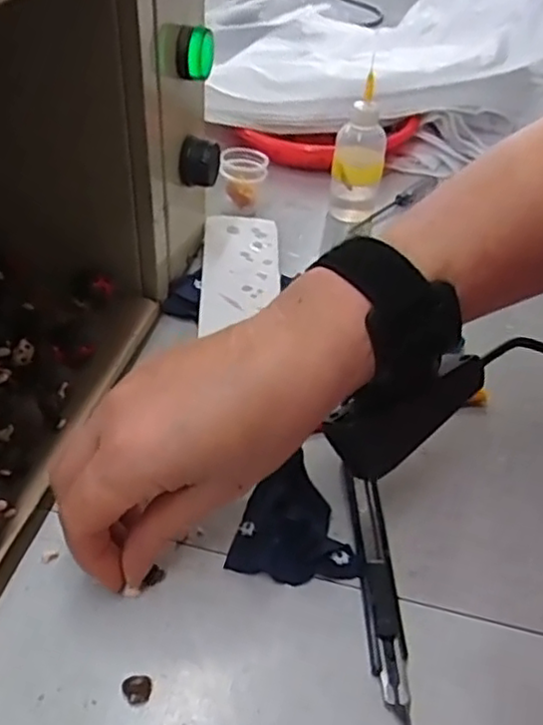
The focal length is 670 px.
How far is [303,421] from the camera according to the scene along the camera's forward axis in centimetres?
25.6

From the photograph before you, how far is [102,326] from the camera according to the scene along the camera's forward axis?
402mm

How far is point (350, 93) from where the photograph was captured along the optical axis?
0.658 m

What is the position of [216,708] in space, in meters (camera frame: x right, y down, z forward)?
(-0.022, 0.138, 0.258)

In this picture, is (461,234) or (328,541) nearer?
(461,234)

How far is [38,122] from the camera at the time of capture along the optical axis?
1.182ft

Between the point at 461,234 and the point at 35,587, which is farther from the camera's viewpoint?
the point at 35,587

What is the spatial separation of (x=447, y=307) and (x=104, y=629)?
0.193 meters

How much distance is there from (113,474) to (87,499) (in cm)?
1.7

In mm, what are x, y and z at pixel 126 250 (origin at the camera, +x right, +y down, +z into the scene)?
(-91, -69, 419)

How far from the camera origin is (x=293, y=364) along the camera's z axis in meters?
0.252

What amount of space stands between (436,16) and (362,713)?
0.789m

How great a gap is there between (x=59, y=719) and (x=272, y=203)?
1.445 feet

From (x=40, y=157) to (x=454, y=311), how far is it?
25.0 centimetres

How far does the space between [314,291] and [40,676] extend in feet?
0.626

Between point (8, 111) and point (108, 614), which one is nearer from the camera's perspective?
point (108, 614)

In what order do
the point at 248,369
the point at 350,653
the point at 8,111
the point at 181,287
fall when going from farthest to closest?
the point at 181,287, the point at 8,111, the point at 350,653, the point at 248,369

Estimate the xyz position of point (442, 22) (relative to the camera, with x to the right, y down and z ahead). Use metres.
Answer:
(0.191, -0.382, 0.805)

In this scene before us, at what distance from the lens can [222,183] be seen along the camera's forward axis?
0.551 m

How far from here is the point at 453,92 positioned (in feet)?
2.217

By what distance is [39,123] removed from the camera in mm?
361

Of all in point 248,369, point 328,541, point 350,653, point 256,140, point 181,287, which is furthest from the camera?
point 256,140

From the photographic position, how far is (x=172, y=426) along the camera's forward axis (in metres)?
0.243
